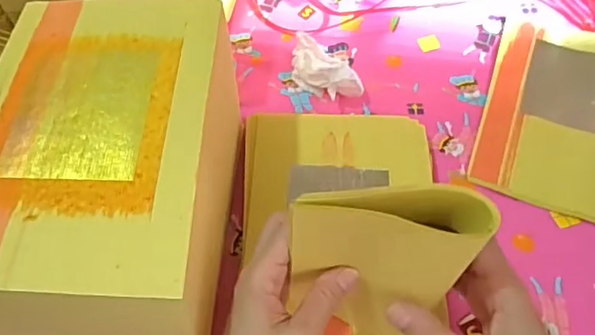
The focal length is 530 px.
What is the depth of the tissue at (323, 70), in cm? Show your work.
Endpoints: (292, 53), (364, 92)
Actual span ≈ 8.7 cm
Span in pixels = √((364 - 292)² + (92 - 53)²) = 82 px
Depth = focal length × actual span / span in pixels = 530 × 8.7 / 82 = 56.2 cm
